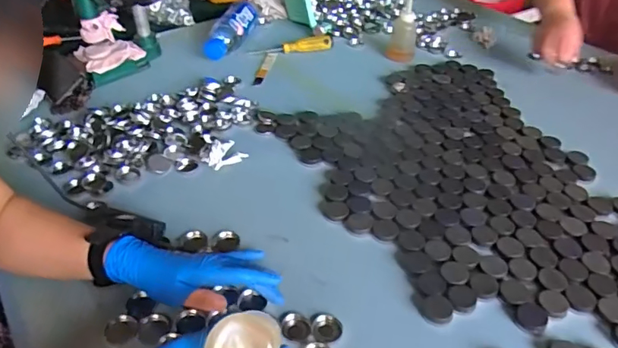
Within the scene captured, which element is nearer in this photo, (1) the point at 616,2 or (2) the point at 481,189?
(2) the point at 481,189

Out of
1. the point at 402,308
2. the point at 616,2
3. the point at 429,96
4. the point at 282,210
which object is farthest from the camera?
the point at 616,2

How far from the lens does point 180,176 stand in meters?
0.75

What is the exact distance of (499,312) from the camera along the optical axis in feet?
1.83

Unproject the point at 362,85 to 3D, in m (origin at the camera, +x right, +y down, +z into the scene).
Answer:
(0.106, -0.175, 0.965)

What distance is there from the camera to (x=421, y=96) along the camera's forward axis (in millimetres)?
920

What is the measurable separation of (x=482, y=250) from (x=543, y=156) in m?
0.24

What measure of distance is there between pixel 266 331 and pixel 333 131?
497 mm

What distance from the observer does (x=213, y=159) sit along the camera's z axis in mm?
753

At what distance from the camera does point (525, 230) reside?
65.2cm

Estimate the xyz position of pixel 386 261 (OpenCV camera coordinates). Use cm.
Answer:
(9.7, 10.9, 61.5)

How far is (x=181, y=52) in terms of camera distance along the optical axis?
3.749 ft

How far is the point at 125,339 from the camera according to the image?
0.54 m

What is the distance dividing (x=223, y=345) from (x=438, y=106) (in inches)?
25.58

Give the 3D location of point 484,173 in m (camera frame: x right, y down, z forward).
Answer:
(0.267, -0.001, 0.742)

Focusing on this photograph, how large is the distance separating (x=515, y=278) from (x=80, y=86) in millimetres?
798

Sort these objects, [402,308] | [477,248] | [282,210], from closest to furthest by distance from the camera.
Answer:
[402,308], [477,248], [282,210]

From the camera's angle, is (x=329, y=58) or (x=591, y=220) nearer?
(x=591, y=220)

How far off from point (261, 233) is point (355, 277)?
14.6cm

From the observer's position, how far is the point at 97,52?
98.6 cm

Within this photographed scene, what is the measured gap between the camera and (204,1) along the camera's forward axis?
1.29 meters

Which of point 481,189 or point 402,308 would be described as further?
point 481,189

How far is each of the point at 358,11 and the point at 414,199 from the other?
65.6 cm
